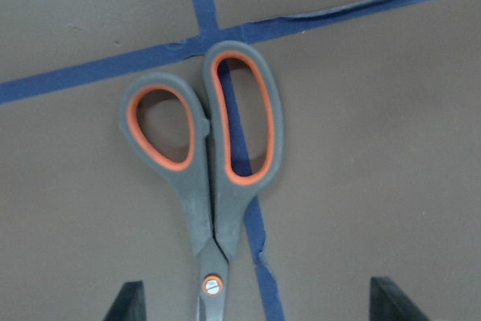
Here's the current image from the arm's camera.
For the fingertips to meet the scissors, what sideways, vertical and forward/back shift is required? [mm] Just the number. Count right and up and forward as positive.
[-19, +25, +30]
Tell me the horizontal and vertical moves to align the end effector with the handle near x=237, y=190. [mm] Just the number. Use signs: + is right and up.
[-7, +38]
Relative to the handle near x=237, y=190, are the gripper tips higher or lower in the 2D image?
lower
